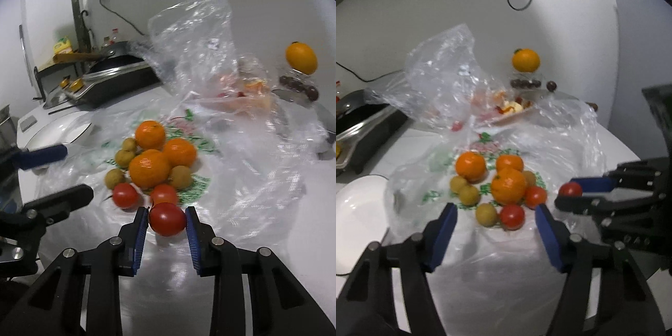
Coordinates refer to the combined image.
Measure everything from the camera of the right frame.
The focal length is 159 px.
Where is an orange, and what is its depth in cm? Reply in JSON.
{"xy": [526, 60], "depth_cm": 42.6}
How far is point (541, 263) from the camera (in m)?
0.13
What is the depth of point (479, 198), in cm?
21.0
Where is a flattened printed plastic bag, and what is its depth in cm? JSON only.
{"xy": [486, 147], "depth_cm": 27.2}
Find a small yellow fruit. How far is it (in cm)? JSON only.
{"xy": [487, 214], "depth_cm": 16.6}
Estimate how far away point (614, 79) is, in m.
0.56
